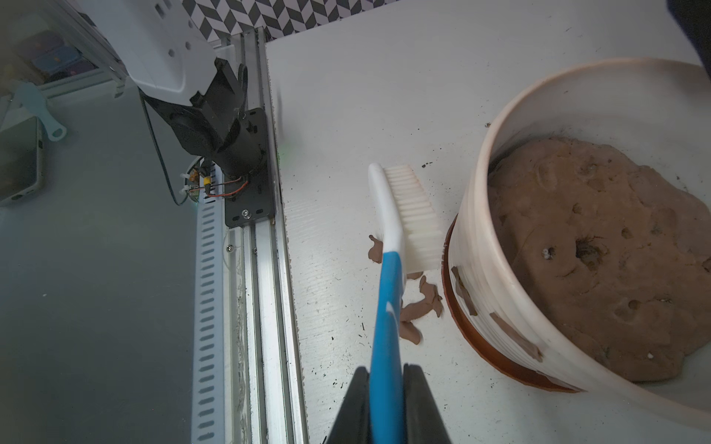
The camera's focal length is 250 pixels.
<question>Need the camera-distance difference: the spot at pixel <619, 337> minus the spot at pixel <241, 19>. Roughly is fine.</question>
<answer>Roughly -31 centimeters.</answer>
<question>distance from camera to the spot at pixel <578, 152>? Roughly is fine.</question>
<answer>Roughly 20 centimeters.</answer>
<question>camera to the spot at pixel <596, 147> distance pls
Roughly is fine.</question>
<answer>Roughly 20 centimeters.</answer>
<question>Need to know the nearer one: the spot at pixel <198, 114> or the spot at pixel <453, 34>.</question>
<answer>The spot at pixel <198, 114>.</answer>
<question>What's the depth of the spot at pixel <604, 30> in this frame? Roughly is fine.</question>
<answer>Roughly 39 centimeters.</answer>
